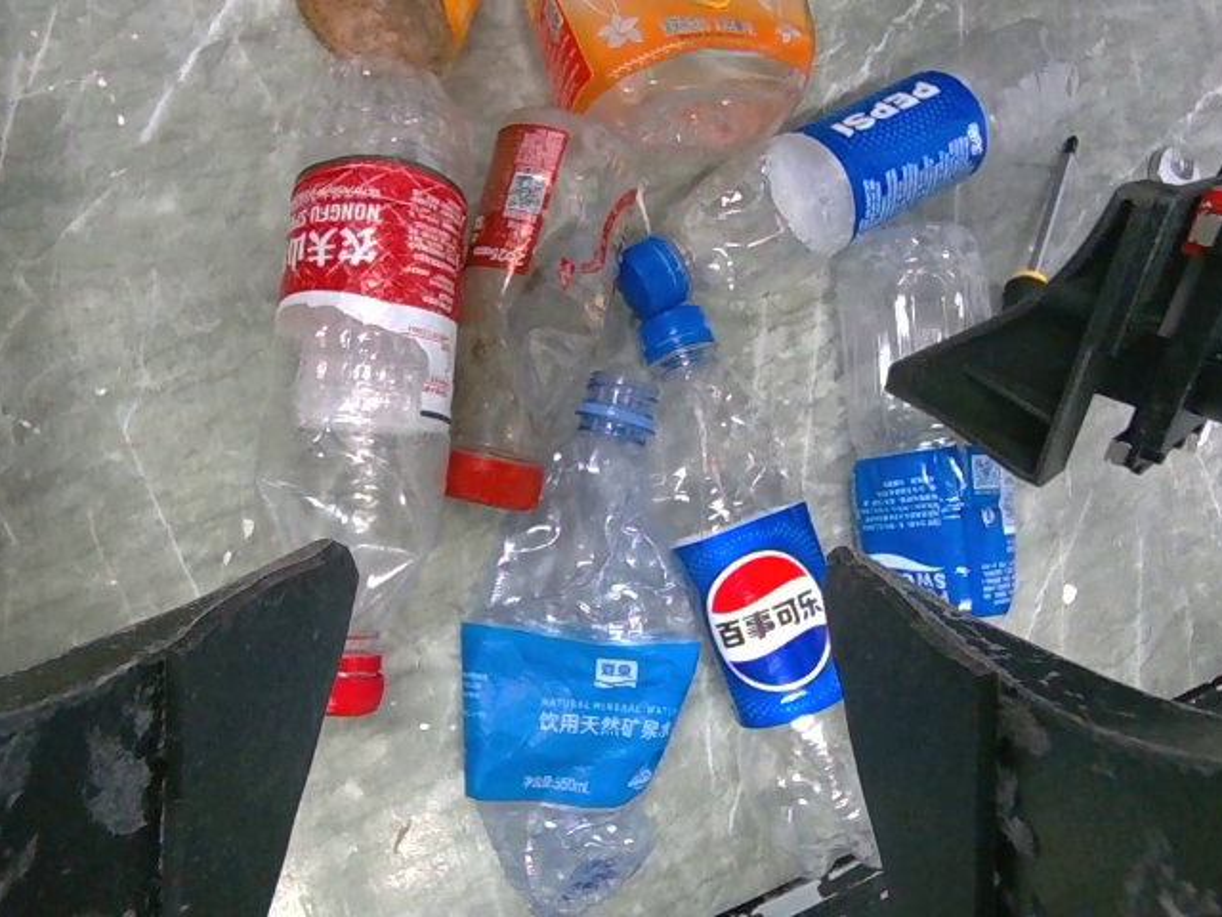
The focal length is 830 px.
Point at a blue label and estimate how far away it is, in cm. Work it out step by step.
Pixel: (758, 568)
Edge pixels: (740, 525), (805, 713)
Span in pixels = sqrt((805 - 740)^2 + (713 - 525)^2) = 199 px
True span: about 7.5 cm
Depth = focal length * true span / span in pixels = 830 * 7.5 / 199 = 31.3 cm
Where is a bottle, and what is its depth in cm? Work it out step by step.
Pixel: (583, 631)
Edge pixels: (463, 644), (697, 644)
Span in pixels = 697 - 463 = 234 px
True span: about 8.9 cm
Depth = focal length * true span / span in pixels = 830 * 8.9 / 234 = 31.6 cm
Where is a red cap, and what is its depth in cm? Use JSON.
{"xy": [493, 482], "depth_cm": 30.2}
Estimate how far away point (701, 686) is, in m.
0.357
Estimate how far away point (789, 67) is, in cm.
32.3
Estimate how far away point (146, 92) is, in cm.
31.5
